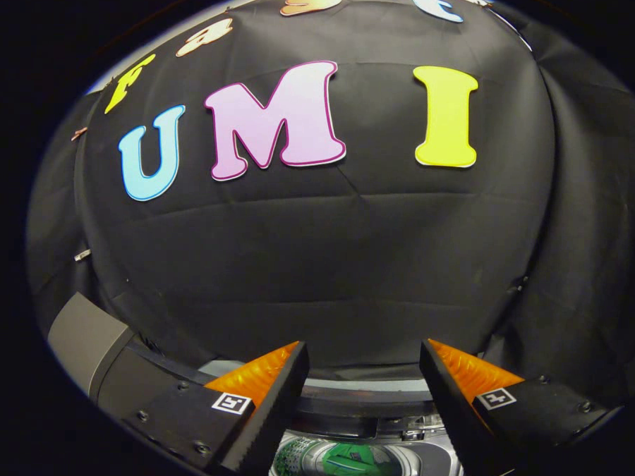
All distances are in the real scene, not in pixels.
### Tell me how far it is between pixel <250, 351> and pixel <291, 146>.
About 95.4 cm

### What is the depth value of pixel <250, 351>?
About 88.9 cm

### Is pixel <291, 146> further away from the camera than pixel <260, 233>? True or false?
False

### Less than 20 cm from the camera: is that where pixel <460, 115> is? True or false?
False

